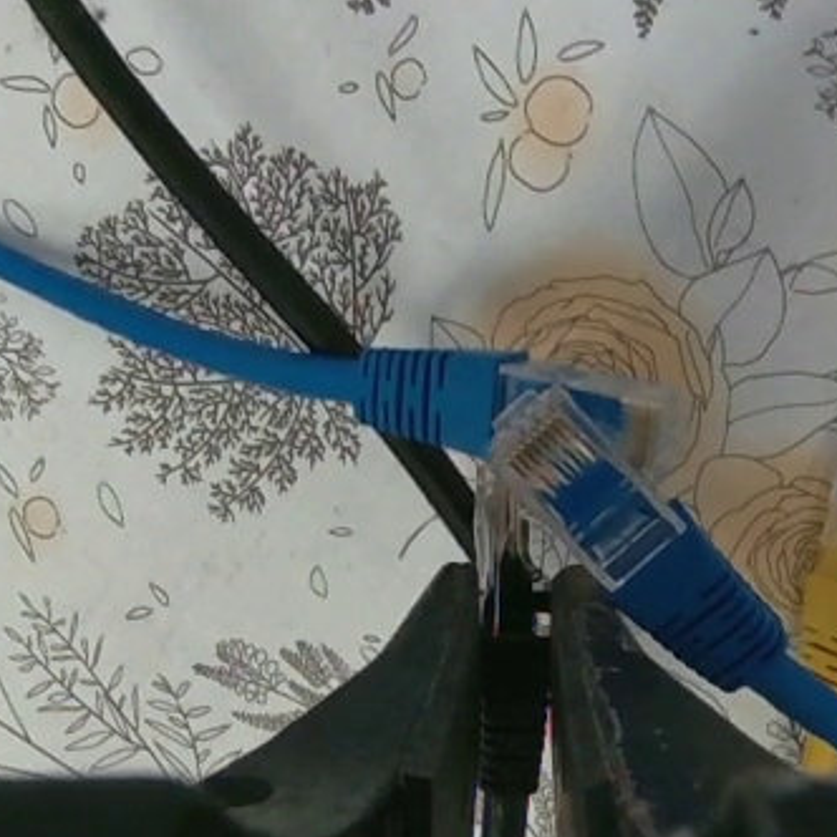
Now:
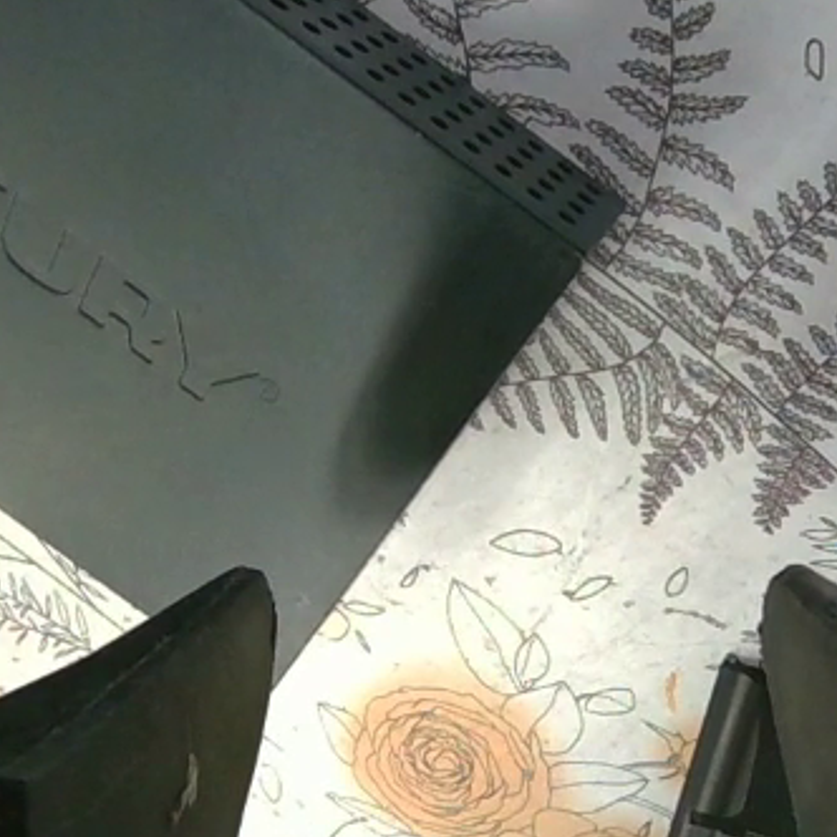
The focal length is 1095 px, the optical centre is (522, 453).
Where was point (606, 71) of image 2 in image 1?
out of view
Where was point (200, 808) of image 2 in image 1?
on the gripper
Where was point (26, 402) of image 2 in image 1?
out of view
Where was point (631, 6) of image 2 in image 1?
out of view
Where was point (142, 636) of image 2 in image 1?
on the gripper
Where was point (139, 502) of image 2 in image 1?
out of view
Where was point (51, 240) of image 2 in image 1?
out of view
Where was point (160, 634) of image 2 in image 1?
on the gripper
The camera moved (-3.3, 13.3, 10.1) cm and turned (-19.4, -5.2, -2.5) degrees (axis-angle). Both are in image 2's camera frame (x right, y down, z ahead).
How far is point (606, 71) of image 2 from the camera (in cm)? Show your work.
Match in image 1: out of view, so can't triangulate
Estimated depth ≈ 14.9 cm
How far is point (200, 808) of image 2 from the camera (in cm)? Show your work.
Match in image 1: it moves with the camera, so can't triangulate
Estimated depth ≈ 11.7 cm
